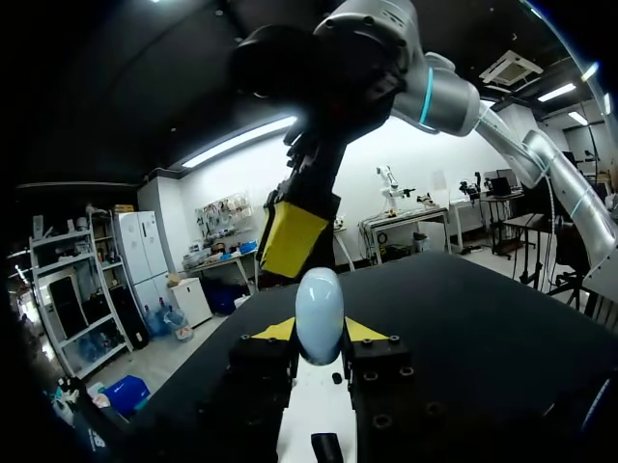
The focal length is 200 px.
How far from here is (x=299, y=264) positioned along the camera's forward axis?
4.22 inches

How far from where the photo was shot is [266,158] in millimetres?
3064

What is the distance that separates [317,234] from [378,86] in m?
0.095

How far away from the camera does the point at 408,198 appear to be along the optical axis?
274.0 cm

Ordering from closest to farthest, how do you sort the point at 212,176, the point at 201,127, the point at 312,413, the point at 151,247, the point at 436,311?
the point at 312,413, the point at 436,311, the point at 151,247, the point at 201,127, the point at 212,176

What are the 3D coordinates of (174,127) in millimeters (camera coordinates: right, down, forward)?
(-2658, -2056, 2470)

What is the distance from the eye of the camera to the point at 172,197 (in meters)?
3.003

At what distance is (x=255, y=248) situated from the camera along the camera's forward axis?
2.852m

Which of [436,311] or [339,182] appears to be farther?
[339,182]

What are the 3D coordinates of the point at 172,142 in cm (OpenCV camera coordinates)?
(-278.5, -185.9, 265.1)

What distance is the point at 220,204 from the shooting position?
3.191 meters

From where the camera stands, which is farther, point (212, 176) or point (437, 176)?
point (212, 176)

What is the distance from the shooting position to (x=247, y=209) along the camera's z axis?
314.3cm

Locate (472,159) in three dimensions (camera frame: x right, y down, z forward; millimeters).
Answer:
(2609, -1456, 2637)

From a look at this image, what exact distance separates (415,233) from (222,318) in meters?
2.987

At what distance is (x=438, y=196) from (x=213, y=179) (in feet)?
12.140

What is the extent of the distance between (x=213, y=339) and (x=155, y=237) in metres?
3.356

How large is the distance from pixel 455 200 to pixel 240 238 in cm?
354.2

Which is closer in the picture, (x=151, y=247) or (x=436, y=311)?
(x=436, y=311)

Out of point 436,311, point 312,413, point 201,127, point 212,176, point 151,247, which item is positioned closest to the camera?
point 312,413

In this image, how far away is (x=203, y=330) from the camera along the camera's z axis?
2084mm

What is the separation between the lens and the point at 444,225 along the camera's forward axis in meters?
2.143

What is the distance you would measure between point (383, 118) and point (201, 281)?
11.730 feet
